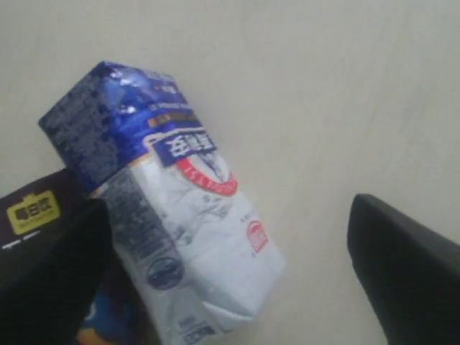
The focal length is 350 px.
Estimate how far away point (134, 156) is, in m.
0.122
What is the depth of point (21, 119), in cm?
19.0
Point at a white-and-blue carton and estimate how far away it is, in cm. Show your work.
Pixel: (180, 216)
Opposite edges: (92, 69), (236, 326)
Apparent span = √((236 - 92)² + (326 - 69)²) = 295 px
Actual span ≈ 10.2 cm
Depth = focal length × actual span / apparent span = 350 × 10.2 / 295 = 12.1 cm
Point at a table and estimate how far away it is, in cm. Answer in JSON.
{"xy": [323, 108], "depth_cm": 16.8}
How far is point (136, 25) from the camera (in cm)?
18.6
